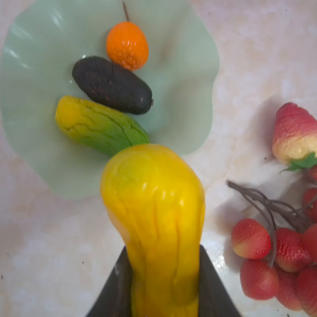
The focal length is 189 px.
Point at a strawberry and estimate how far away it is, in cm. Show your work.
Location: (298, 134)
Edge pixels: (290, 103), (303, 157)
Size in the image = sqrt((303 - 290)^2 + (157 - 103)^2) = 56 px
Actual size ≈ 6.0 cm
Distance from the camera = focal length * actual size / size in the image = 189 * 6.0 / 56 = 20.2 cm
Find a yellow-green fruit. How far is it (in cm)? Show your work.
Location: (98, 126)
Edge pixels: (92, 148), (110, 108)
Size in the image = sqrt((110 - 92)^2 + (148 - 108)^2) = 44 px
Actual size ≈ 4.4 cm
Distance from the camera = focal length * actual size / size in the image = 189 * 4.4 / 44 = 18.9 cm
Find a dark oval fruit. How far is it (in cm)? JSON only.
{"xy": [111, 85], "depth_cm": 20.1}
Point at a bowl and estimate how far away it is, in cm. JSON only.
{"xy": [31, 102], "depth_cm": 20.8}
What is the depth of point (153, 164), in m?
0.07
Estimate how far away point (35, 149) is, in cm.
19.1
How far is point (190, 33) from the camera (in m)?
0.19
